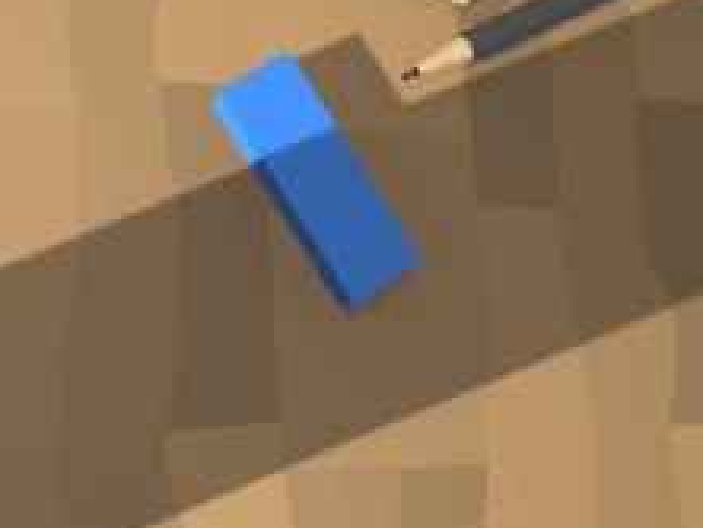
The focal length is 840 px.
Which of the spot at (650, 361) or the spot at (376, 256) is the shorter distance from the camera? The closer one is the spot at (376, 256).
Guess how far the spot at (217, 157) is from the lens. The camera is 22.3 cm from the spot at (217, 157).
How far is the spot at (418, 236) from me, looking through this camera? Maybe 23.8 cm.
How distant is the spot at (650, 361) from the spot at (173, 106)? That's roughly 15.0 cm.
In this picture, how far from the camera is the spot at (481, 341)? Approximately 24.0 cm.
The spot at (173, 106) is how far from the camera? The spot at (173, 106) sits about 22.1 cm away.
Guess how far the spot at (497, 427) is from the lens. It's 23.9 cm away.
